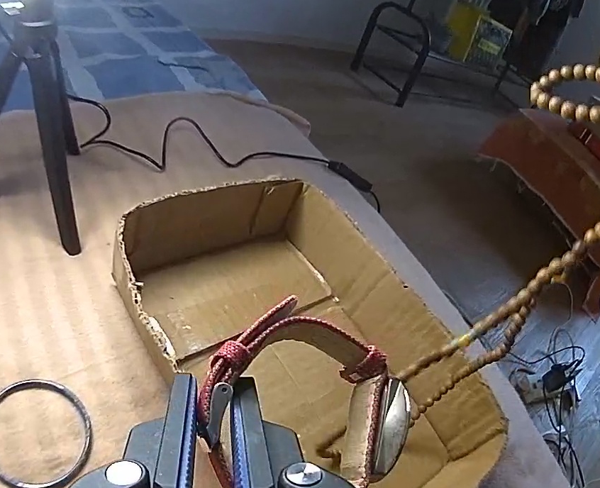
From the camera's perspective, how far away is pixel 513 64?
213.9 centimetres

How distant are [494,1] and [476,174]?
125.7cm

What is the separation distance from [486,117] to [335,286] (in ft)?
7.353

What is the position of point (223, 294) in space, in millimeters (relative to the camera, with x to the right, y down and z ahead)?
(-56, 37, 320)

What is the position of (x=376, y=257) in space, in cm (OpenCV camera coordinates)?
(5.8, 1.0, 32.7)

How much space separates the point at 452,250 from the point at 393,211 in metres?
0.191

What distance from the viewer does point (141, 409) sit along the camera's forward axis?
0.241 metres

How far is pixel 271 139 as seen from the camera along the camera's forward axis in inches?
20.72

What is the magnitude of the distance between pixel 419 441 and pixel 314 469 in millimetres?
244

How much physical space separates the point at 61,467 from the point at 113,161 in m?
0.297

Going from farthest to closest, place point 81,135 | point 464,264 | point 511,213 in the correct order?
point 511,213
point 464,264
point 81,135

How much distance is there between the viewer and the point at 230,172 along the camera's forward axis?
44.7cm

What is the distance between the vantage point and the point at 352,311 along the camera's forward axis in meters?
0.349

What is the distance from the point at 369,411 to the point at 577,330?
132.2 centimetres

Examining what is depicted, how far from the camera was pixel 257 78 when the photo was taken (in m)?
1.488

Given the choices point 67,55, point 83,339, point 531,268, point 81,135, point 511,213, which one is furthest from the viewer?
point 511,213

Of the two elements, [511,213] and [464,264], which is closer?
[464,264]

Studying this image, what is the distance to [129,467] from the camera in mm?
70

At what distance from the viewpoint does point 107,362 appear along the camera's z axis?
0.835ft

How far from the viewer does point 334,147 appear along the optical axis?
128.3cm

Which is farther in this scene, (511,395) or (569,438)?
(569,438)

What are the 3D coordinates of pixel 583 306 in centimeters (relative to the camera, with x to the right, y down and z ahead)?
(96.3, 17.7, 122.8)

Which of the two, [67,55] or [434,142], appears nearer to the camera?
[67,55]
